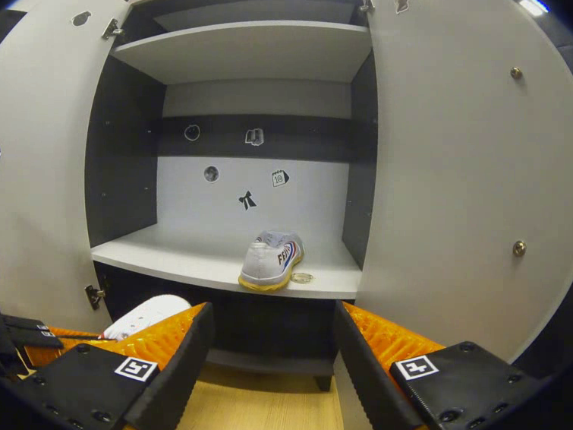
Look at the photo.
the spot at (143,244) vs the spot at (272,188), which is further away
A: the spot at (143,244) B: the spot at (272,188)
B
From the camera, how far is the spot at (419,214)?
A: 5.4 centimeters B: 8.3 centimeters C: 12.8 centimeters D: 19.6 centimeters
D
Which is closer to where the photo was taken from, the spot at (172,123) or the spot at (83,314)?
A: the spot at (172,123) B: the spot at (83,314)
B
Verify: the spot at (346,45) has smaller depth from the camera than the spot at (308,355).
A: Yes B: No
A
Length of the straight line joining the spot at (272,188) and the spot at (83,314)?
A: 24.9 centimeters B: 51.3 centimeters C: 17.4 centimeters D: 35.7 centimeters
B
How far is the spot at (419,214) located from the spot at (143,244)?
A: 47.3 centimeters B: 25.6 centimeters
A
